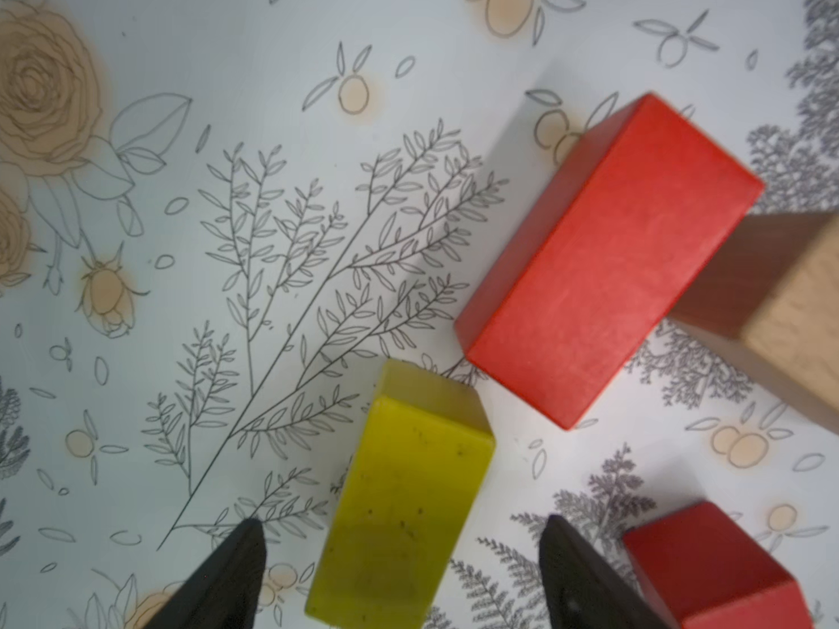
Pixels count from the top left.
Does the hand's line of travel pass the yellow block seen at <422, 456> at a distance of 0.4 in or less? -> no
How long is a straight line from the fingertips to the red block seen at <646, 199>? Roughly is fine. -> ~4 in
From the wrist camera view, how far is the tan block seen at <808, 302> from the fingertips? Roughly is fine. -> ~4 in
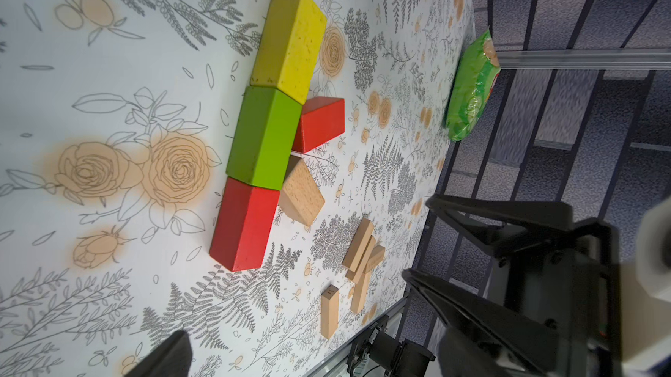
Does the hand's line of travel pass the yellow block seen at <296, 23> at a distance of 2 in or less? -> no
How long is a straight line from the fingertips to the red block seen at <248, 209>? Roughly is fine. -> ~4 in
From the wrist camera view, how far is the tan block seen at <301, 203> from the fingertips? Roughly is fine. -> ~5 in
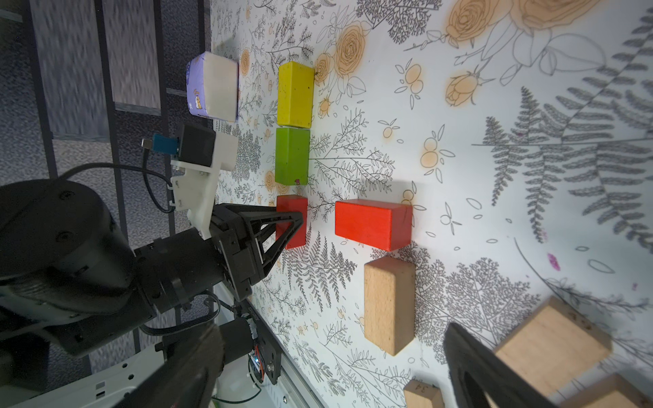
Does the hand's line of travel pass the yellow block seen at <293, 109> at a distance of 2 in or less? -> no
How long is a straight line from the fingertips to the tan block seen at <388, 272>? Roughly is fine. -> ~3 in
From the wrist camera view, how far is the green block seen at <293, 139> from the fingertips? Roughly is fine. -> ~8 in
